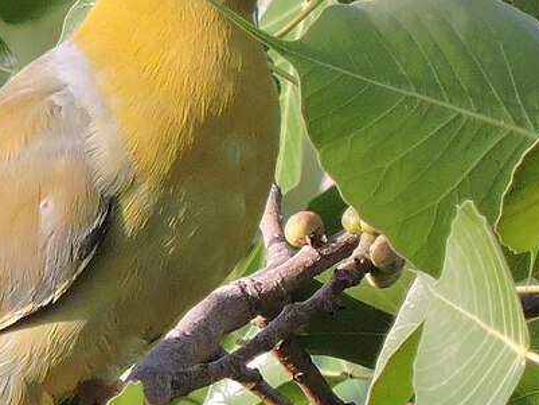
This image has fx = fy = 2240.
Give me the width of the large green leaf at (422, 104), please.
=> 3.2 inches
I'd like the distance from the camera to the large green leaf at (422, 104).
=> 24.5 inches
